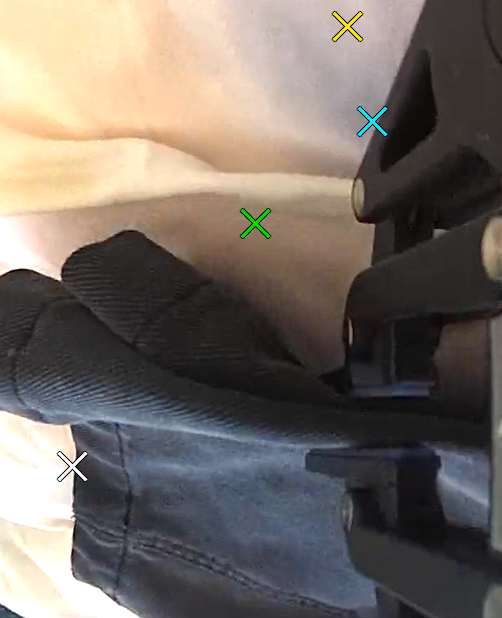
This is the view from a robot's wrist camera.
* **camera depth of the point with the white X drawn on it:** 27.1 centimetres.
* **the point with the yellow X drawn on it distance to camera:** 11.6 centimetres.
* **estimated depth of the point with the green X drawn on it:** 15.4 centimetres.
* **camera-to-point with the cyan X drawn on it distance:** 12.9 centimetres.
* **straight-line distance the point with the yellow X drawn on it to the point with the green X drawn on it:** 5.5 centimetres.
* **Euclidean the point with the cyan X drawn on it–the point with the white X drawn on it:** 20.9 centimetres.
